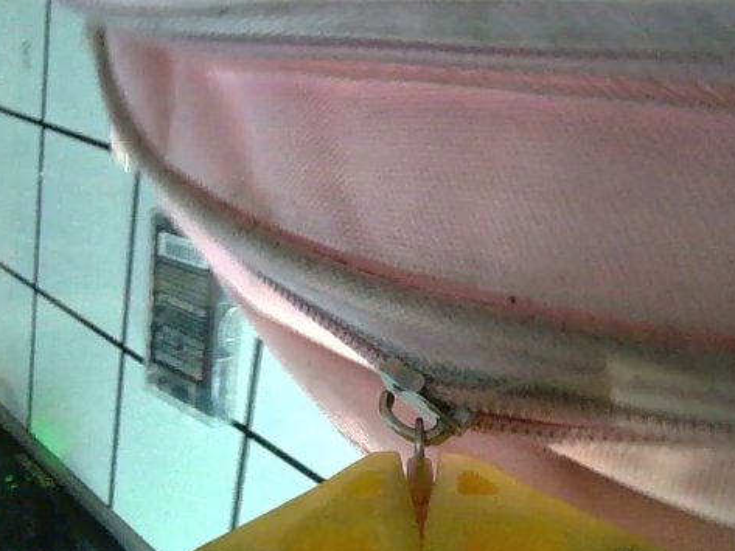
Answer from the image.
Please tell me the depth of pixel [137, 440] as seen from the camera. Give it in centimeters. 33.0 cm.
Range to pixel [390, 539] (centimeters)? 6.8 cm.
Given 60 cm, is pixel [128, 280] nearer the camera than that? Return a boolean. True
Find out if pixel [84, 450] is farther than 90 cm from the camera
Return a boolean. False
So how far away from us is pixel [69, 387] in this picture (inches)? 14.6 in.
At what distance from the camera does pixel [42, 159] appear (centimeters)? 36.5 cm.
